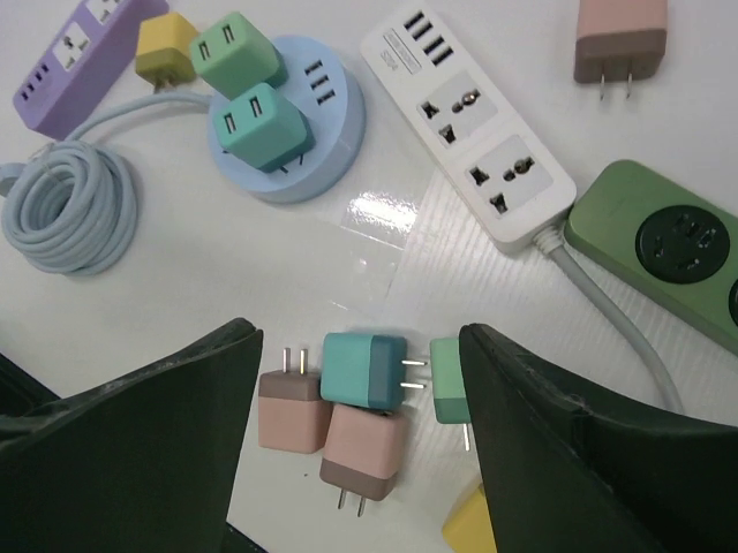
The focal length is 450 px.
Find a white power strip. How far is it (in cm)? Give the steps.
Position in the image: (505, 175)
Edges: (431, 152), (503, 96)
Span in the image = sqrt((503 - 431)**2 + (152 - 96)**2) = 91 px
True span ~ 4.7 cm
Depth = focal length * true span / span in the image = 450 * 4.7 / 91 = 23.2 cm
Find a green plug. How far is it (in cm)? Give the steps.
Position in the image: (262, 129)
Edges: (231, 154), (296, 107)
Span in the image = sqrt((296 - 231)**2 + (154 - 107)**2) = 80 px
True span ~ 4.6 cm
Depth = focal length * true span / span in the image = 450 * 4.6 / 80 = 25.9 cm
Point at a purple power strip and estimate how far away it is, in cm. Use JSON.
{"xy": [85, 58], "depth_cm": 36.5}
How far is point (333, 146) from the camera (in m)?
0.28
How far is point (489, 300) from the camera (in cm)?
25.9
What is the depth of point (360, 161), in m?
0.30
